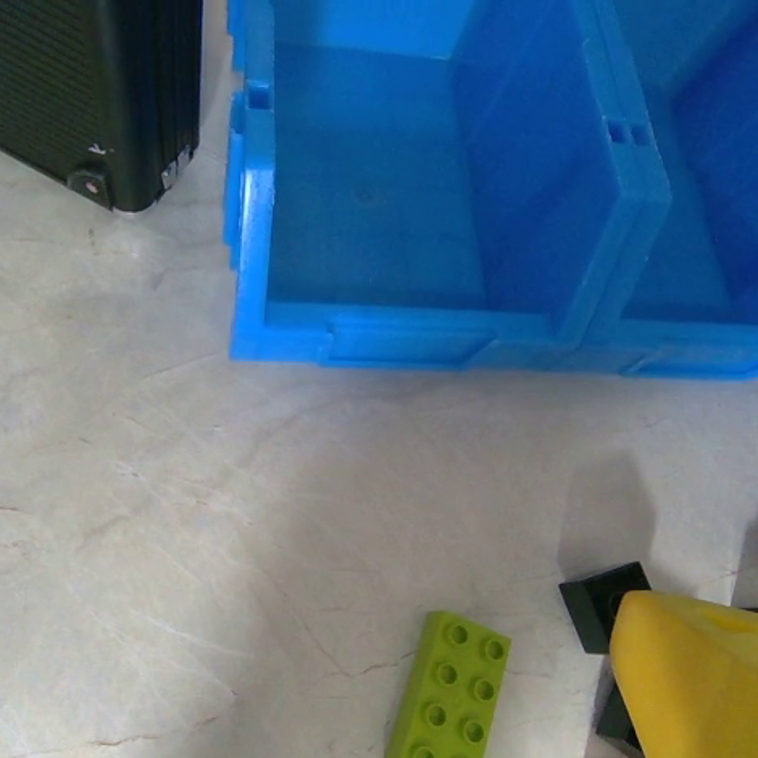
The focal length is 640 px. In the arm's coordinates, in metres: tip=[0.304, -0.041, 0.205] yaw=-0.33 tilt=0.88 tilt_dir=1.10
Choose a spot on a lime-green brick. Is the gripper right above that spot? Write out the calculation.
Lime-green brick: pixel (449, 694)
Going straight down, the gripper lands at: (220, 653)
Offset right in the picture ~ 0.091 m
Offset up in the picture ~ -0.015 m
Picture right, in the arm's axes = (cos(yaw), sin(yaw)) = (cos(-0.33), sin(-0.33)) = (0.946, -0.324)
Picture up, in the arm's axes = (-sin(yaw), cos(yaw)) = (0.324, 0.946)
Move = offset right * picture right + offset up * picture up = 0.091 * (0.946, -0.324) + (-0.015) * (0.324, 0.946) = (0.081, -0.044) m
Goal = tip + move = (0.304, -0.041) + (0.081, -0.044) = (0.385, -0.085) m
Length of the move = sqrt(0.081**2 + (-0.044)**2) = 0.092 m
Lined up (within 0.02 m)? 0.092 >= 0.02, so no
